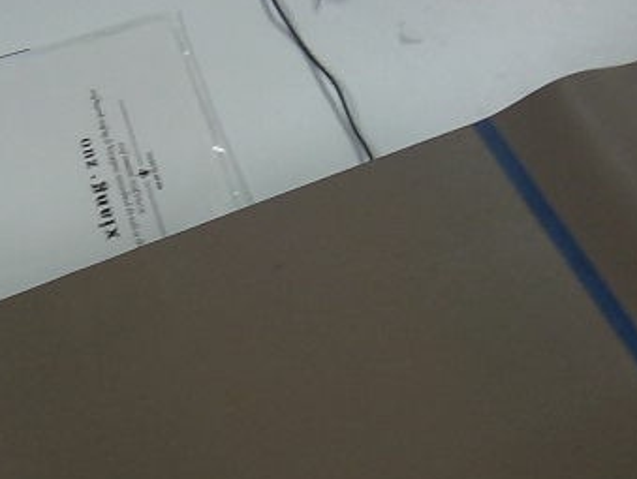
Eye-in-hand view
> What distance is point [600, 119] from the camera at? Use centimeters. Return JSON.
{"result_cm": 44.2}
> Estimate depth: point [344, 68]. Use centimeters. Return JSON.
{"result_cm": 52.5}
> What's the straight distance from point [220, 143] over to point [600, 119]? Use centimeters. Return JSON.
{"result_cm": 20.1}
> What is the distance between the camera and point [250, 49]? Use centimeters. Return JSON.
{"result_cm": 53.3}
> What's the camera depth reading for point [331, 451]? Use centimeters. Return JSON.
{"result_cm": 35.8}
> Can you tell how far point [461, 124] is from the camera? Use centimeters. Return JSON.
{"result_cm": 50.4}
